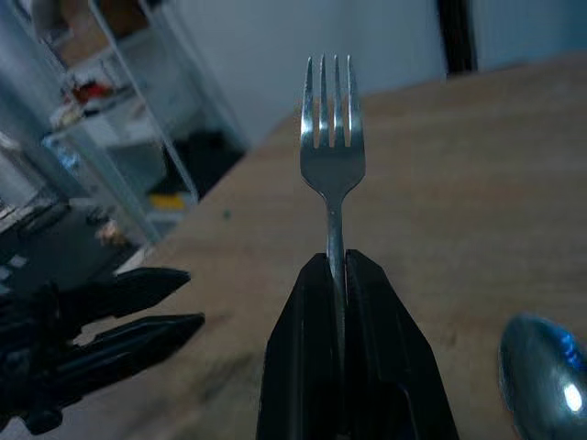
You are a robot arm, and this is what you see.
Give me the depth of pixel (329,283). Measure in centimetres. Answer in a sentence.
In camera coordinates, pixel (329,283) has a depth of 8.5 cm.

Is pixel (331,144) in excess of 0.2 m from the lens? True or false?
False

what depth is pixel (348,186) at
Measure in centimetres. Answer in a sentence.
The distance from the camera to pixel (348,186) is 11.7 cm.

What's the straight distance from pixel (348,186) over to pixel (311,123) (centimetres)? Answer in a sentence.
The distance separating pixel (348,186) and pixel (311,123) is roughly 3.1 cm.

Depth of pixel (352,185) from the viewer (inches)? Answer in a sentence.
The distance between the lens and pixel (352,185) is 4.6 in.

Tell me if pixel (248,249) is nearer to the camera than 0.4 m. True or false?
True

